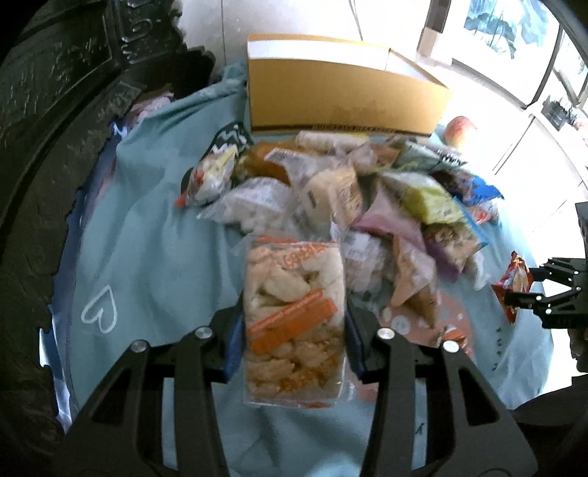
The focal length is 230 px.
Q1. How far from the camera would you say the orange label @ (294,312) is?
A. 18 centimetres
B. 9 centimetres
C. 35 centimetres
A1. B

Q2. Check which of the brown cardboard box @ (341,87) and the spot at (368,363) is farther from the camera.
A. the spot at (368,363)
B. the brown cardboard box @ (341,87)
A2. B

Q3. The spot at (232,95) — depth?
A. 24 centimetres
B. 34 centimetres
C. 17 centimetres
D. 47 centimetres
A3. B

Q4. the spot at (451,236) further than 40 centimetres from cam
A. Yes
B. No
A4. B

